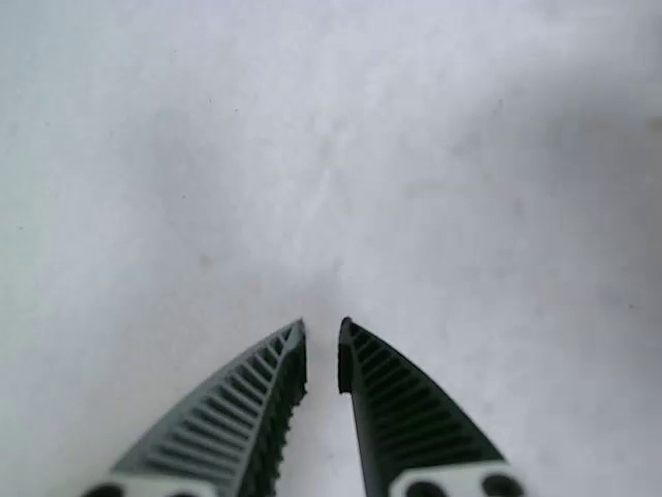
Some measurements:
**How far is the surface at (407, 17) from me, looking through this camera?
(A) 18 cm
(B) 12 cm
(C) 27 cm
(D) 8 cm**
A

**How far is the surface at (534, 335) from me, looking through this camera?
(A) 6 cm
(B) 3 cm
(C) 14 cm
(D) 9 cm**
C

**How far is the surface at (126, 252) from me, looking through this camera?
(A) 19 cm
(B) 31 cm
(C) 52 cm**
A

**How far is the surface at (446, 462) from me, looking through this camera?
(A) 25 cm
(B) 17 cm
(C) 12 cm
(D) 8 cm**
D

